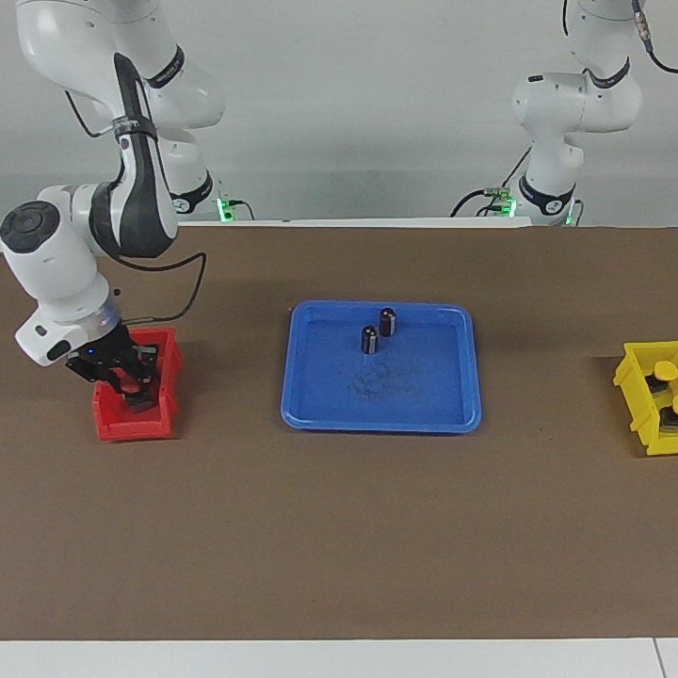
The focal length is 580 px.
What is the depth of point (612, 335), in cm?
108.3
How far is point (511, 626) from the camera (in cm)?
79.1
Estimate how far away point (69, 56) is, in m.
0.708
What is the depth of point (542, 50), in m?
1.592
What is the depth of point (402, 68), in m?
1.619
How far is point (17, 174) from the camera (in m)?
1.840
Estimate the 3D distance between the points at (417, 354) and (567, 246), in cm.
42.9
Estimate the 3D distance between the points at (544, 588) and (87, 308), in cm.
73.1
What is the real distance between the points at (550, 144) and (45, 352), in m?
1.003
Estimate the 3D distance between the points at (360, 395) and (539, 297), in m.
0.416
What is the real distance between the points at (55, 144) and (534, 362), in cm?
157.8
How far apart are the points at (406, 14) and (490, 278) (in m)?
0.801
